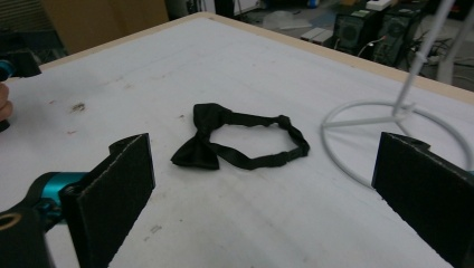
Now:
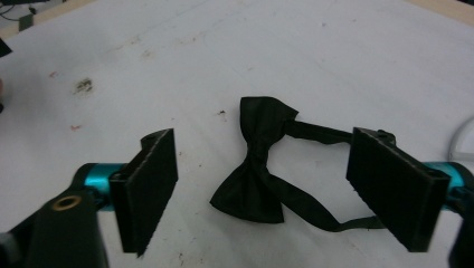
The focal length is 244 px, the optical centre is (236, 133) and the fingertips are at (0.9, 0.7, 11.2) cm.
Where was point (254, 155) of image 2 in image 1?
[200, 132]
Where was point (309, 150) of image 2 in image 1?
[239, 132]
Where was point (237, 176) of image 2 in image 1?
[188, 144]
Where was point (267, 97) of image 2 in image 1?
[212, 103]
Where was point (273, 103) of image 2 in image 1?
[215, 106]
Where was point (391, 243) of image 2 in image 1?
[285, 174]
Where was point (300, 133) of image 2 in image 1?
[231, 119]
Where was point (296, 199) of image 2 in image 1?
[226, 152]
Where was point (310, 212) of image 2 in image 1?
[235, 158]
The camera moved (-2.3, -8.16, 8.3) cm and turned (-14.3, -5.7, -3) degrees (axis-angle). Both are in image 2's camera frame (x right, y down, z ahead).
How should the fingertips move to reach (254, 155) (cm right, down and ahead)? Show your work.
Match in image 1: (200, 132)
Lens distortion: small
Without the rotation = (200, 132) rotated by (14.3, 5.7, 3) degrees = (226, 69)
Disparity in y = 69 - 155 = -86 px
Pixels from centre = 69 - 133 = -64 px
Depth = (focal length · move down - pixels from centre · move ahead) / disparity = (244 · (-8.16) - (-64) · 8.3) / (-86) = (-1991.04 - (-531.2)) / (-86) = -1459.84 / (-86) = 17.0 cm
Right of the camera = (x - centre x) · depth / focal length = (254 - 236) · 17.0 / 244 = 1.3 cm
Down from the camera = (y - centre y) · depth / focal length = (155 - 133) · 17.0 / 244 = 1.5 cm
From the fingertips = (right, down, depth) - fingertips = (1.3, 1.5, 17.0) - (0.9, 0.7, 11.2) = (0.4, 0.8, 5.8) cm
Would the fingertips close on that exact spot? no
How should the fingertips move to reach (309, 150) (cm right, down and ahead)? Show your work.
Match in image 1: (239, 132)
Lens distortion: small
Without the rotation = (239, 132) rotated by (14.3, 5.7, 3) degrees = (266, 70)
Disparity in y = 70 - 150 = -80 px
Pixels from centre = 70 - 133 = -63 px
Depth = (focal length · move down - pixels from centre · move ahead) / disparity = (244 · (-8.16) - (-63) · 8.3) / (-80) = (-1991.04 - (-522.9)) / (-80) = -1468.14 / (-80) = 18.4 cm
Right of the camera = (x - centre x) · depth / focal length = (309 - 236) · 18.4 / 244 = 5.5 cm
Down from the camera = (y - centre y) · depth / focal length = (150 - 133) · 18.4 / 244 = 1.3 cm
From the fingertips = (right, down, depth) - fingertips = (5.5, 1.3, 18.4) - (0.9, 0.7, 11.2) = (4.6, 0.6, 7.2) cm
Would the fingertips close on that exact spot? no
